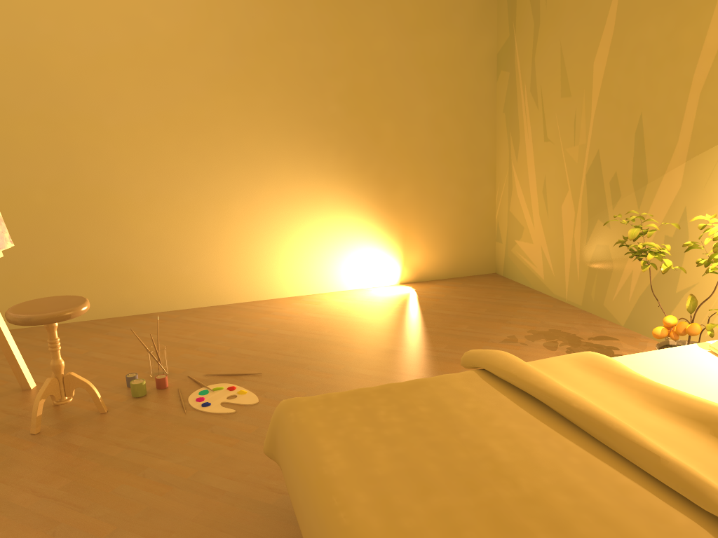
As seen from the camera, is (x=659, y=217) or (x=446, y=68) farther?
(x=446, y=68)

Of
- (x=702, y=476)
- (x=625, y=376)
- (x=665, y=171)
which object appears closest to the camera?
(x=702, y=476)

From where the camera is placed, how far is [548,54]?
14.1 feet

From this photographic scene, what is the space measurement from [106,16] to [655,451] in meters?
4.14

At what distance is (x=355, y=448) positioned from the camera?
169 cm

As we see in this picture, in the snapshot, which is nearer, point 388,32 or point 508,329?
point 508,329

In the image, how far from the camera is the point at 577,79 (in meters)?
4.04

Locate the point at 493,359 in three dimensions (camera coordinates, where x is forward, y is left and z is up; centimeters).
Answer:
(215, -46, -31)

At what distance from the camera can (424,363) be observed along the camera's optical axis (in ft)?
11.2

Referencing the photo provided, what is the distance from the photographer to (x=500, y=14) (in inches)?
191

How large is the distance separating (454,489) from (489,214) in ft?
13.0

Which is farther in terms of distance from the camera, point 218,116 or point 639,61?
point 218,116

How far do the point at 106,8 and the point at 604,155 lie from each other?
11.0ft

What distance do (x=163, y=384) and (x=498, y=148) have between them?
3.27 metres

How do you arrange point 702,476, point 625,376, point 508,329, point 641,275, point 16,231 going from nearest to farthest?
1. point 702,476
2. point 625,376
3. point 641,275
4. point 508,329
5. point 16,231

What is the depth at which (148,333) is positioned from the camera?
4.13 metres

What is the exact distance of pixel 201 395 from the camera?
10.2ft

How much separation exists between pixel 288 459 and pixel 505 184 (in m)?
3.78

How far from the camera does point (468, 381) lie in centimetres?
210

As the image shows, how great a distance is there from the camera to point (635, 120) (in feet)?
11.7

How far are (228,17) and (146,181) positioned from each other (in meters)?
1.28

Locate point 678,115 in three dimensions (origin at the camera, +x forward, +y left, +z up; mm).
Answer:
(3275, -1682, 811)

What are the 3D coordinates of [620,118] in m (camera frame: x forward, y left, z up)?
(3.69, -1.55, 0.90)
